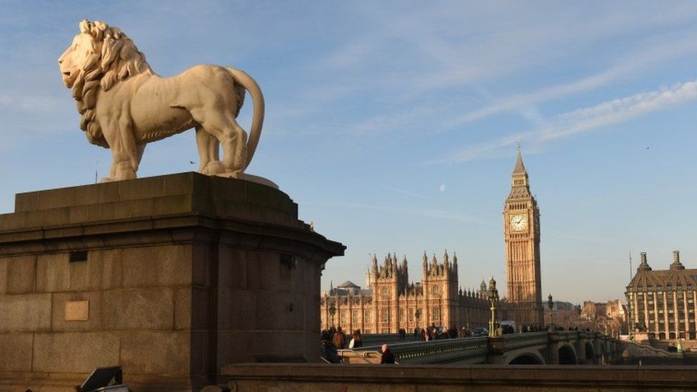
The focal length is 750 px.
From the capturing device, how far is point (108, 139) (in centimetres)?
978

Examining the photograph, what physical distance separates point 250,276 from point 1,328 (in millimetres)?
3292

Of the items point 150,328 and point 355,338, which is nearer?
point 150,328

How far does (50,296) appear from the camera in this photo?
28.8 feet

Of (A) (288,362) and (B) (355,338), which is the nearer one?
(A) (288,362)

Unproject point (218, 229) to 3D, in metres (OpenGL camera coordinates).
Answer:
(-1.38, -0.36, -8.01)

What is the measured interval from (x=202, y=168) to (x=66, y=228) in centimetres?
185

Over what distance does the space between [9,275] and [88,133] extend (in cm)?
218

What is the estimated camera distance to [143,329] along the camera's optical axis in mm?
8117

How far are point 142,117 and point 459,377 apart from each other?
17.4ft

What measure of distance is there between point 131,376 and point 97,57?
167 inches

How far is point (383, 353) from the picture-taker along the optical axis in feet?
49.9

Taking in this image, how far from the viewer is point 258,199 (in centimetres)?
876

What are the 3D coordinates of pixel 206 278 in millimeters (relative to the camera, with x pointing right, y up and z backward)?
(-1527, -880, -8047)

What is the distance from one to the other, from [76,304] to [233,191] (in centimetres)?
222

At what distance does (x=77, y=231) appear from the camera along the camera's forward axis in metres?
8.39

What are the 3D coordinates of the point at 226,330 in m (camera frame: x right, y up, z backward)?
(-1.33, -1.46, -8.15)

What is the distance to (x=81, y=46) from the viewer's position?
9.95m

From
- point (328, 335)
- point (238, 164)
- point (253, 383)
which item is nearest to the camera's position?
point (253, 383)

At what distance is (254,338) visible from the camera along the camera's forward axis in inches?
334

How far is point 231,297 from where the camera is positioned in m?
8.25

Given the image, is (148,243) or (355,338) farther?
(355,338)

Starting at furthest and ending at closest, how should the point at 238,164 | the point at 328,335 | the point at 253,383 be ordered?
the point at 328,335, the point at 238,164, the point at 253,383
